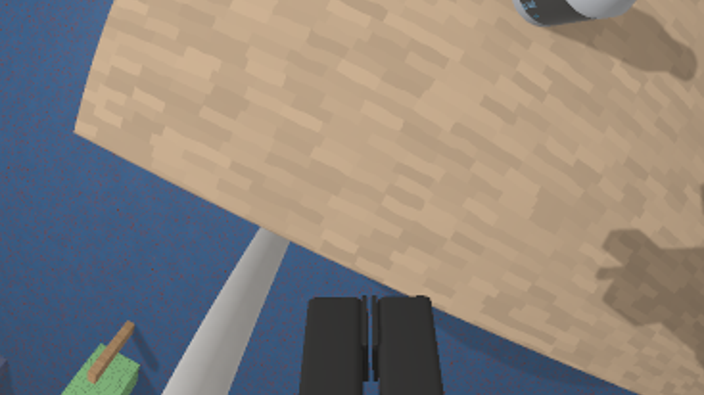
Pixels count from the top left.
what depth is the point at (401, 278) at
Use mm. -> approximately 348 mm
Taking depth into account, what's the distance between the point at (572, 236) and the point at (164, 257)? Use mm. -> approximately 1403 mm
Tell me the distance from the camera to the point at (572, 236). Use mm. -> approximately 328 mm
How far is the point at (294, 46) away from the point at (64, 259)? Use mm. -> approximately 1672 mm
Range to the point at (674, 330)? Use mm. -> approximately 358 mm
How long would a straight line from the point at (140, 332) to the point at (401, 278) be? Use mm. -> approximately 1581 mm
